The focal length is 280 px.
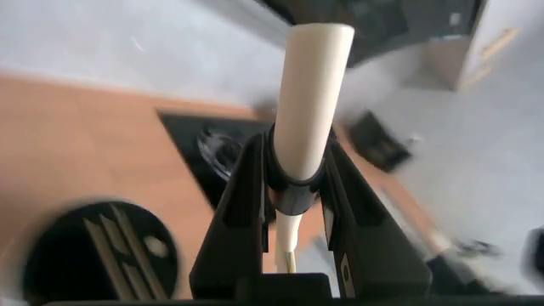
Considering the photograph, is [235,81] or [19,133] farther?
[235,81]

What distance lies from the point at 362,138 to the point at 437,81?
2.043 feet

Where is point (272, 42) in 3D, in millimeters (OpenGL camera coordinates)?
(8, 391, -951)

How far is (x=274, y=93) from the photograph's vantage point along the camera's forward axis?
125.4cm

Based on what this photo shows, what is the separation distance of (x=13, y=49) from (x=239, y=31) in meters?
0.52

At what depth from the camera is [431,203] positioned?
181.8 centimetres

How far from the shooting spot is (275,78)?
45.67 inches

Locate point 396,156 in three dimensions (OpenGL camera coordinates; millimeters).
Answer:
(794, -5, -1740)

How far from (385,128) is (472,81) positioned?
59.0 centimetres

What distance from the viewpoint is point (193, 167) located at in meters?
0.72

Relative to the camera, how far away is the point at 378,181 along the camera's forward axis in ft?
5.34

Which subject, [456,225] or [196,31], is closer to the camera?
[196,31]

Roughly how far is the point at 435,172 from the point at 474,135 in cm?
31.5

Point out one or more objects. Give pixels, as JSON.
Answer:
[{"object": "knife handle", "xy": [309, 93]}]

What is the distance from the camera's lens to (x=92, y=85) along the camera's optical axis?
2.219 feet

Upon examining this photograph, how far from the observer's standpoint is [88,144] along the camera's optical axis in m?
0.56

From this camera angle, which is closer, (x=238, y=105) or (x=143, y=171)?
(x=143, y=171)

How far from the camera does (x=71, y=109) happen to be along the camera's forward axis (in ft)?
1.93
